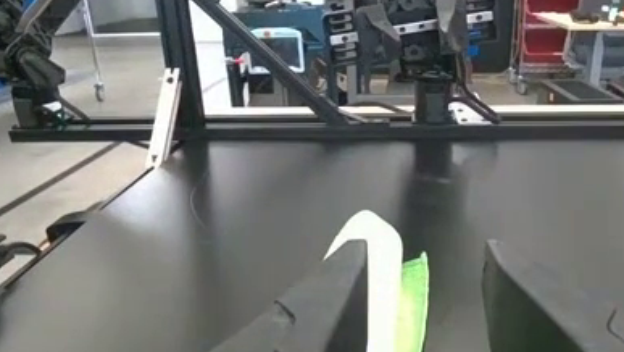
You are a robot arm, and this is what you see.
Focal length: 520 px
depth to the point at (234, 209) (m) = 0.557
distance from camera to the point at (265, 112) (m) = 0.854
the point at (566, 330) z distance from camera (m) = 0.065
the point at (566, 330) to the point at (255, 91) straight line (m) = 2.665
the point at (255, 91) or the point at (526, 57) in front = point at (255, 91)
